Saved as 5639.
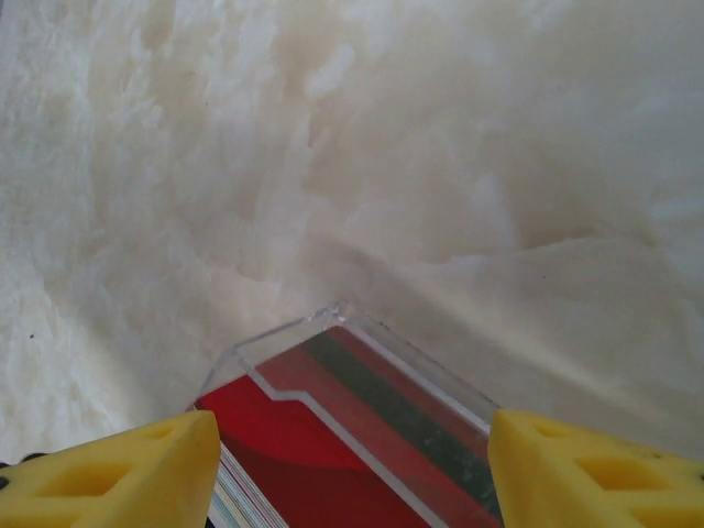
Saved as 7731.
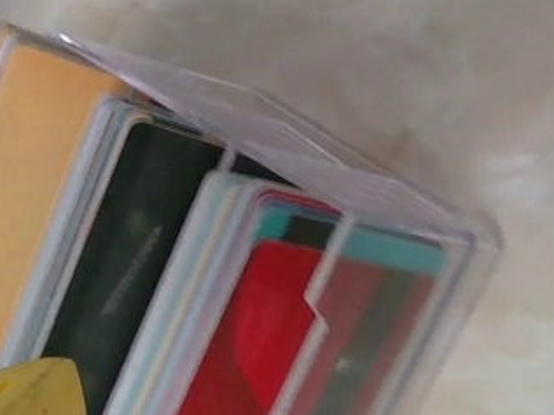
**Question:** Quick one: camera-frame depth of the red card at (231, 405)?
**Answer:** About 6.1 in.

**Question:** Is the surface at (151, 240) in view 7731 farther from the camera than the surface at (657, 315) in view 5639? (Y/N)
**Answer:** Y.

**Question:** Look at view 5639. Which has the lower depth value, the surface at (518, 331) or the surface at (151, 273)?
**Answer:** The surface at (518, 331).

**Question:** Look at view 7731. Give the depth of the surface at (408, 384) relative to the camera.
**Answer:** About 7.4 in.

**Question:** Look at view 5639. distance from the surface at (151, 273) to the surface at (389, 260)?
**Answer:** About 6.0 in.

